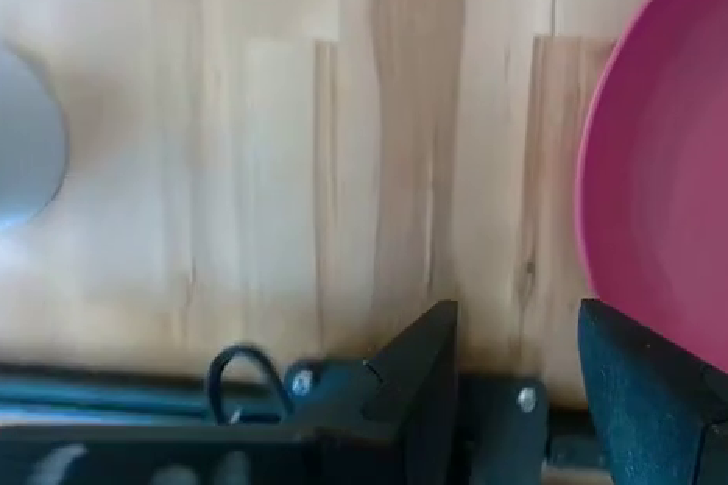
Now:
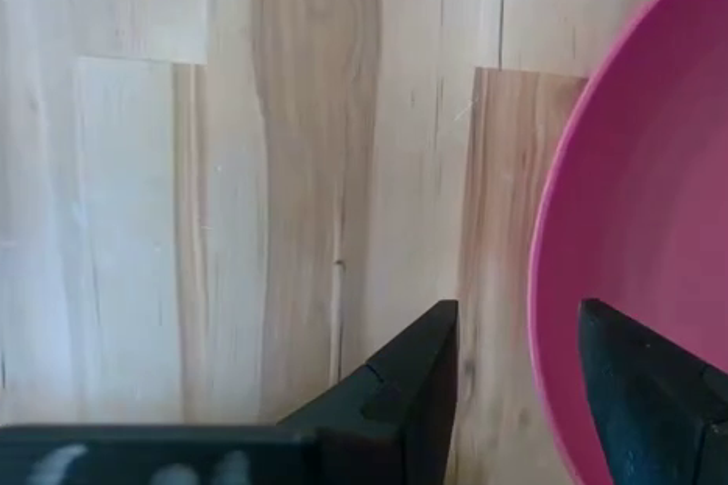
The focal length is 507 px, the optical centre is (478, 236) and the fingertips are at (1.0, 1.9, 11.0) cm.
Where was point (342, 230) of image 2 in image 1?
[434, 161]
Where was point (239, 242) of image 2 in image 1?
[359, 173]
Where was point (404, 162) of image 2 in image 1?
[481, 109]
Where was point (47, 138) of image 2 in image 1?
[227, 99]
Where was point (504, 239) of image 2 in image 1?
[556, 165]
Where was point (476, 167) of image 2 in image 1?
[534, 110]
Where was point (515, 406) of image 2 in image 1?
[565, 298]
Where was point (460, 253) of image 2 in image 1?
[523, 178]
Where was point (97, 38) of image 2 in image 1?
[262, 24]
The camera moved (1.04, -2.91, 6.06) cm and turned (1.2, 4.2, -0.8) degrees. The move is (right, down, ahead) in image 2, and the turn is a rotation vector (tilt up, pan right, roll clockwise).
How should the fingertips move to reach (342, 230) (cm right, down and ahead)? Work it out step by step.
Same point in image 1: (434, 161)
Lens distortion: small
With the camera's turn undone = (434, 161) rotated by (-1.2, -4.2, 0.8) degrees = (397, 170)
Parallax in y = 170 - 230 = -60 px
Pixels from centre = 170 - 236 = -66 px
Depth = (focal length * move down - pixels from centre * move ahead) / parallax = (507 * (-2.91) - (-66) * 6.06) / (-60) = (-1475.37 - (-399.96)) / (-60) = -1075.41 / (-60) = 17.9 cm
Right of the camera = (x - centre x) * depth / focal length = (342 - 478) * 17.9 / 507 = -4.8 cm
Down from the camera = (y - centre y) * depth / focal length = (230 - 236) * 17.9 / 507 = -0.2 cm
From the fingertips = (right, down, depth) - fingertips = (-4.8, -0.2, 17.9) - (1.0, 1.9, 11.0) = (-5.8, -2.1, 6.9) cm
Between the fingers? no
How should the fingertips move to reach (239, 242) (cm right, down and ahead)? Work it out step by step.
Same point in image 1: (359, 173)
Lens distortion: small
With the camera's turn undone = (359, 173) rotated by (-1.2, -4.2, 0.8) degrees = (320, 181)
Parallax in x = 320 - 239 = 81 px
Pixels from centre = 320 - 478 = -158 px
Depth = (focal length * move right - pixels from centre * move ahead) / parallax = (507 * 1.04 - (-158) * 6.06) / 81 = (527.28 - (-957.48)) / 81 = 1484.76 / 81 = 18.3 cm
Right of the camera = (x - centre x) * depth / focal length = (239 - 478) * 18.3 / 507 = -8.6 cm
Down from the camera = (y - centre y) * depth / focal length = (242 - 236) * 18.3 / 507 = 0.2 cm
From the fingertips = (right, down, depth) - fingertips = (-8.6, 0.2, 18.3) - (1.0, 1.9, 11.0) = (-9.6, -1.7, 7.3) cm
Between the fingers? no
